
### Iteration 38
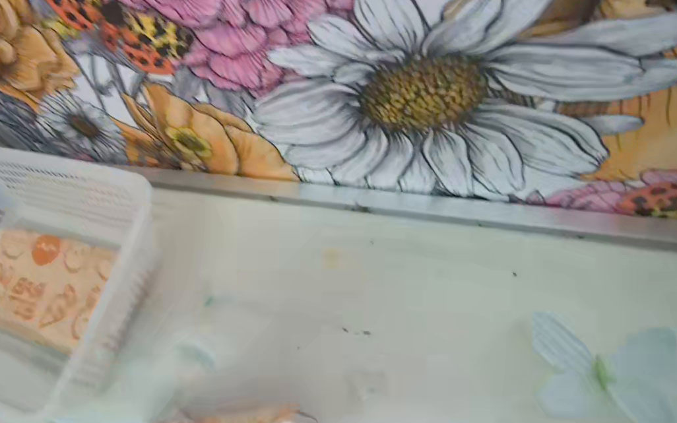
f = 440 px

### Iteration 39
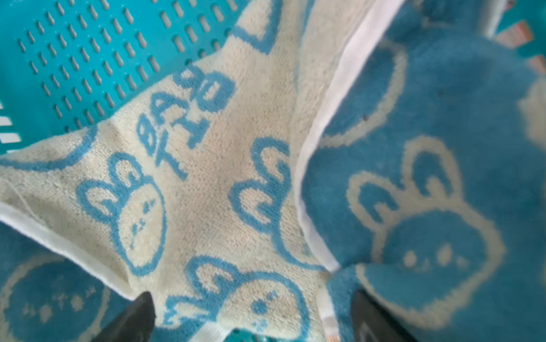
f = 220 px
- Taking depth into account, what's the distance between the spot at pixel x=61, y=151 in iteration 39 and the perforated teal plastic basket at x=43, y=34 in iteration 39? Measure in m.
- 0.080 metres.
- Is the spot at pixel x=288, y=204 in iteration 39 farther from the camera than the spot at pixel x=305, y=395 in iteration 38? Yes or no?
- No.
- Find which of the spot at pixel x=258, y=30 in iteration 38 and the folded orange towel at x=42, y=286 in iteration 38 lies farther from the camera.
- The folded orange towel at x=42, y=286 in iteration 38.
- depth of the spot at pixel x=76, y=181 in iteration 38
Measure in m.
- 0.492 metres.
